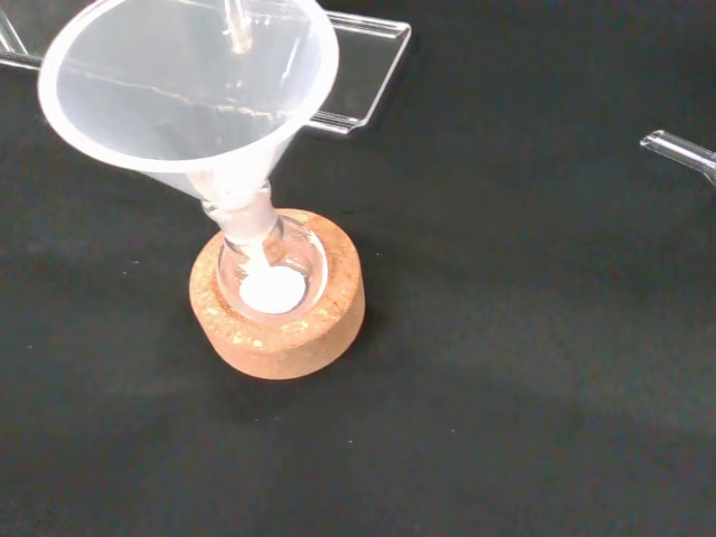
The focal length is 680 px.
Input: Depth of the spot at column 413, row 359 from the viewer? Tell me briefly.
Output: 0.318 m.
Input: Would the spot at column 473, row 153 be farther from the viewpoint than the small round-bottom flask at column 269, row 275? (Y/N)
Output: Y
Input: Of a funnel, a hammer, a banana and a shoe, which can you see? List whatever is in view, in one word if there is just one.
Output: Funnel
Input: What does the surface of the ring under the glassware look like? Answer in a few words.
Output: Speckled, grainy cork
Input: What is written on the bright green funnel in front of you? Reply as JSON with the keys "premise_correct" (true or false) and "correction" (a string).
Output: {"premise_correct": false, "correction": "The funnel is translucent white, not bright green, and no writing is visible on it."}
Input: Find the depth of the spot at column 634, row 392. Tell me briefly.
Output: Roughly 0.302 m.
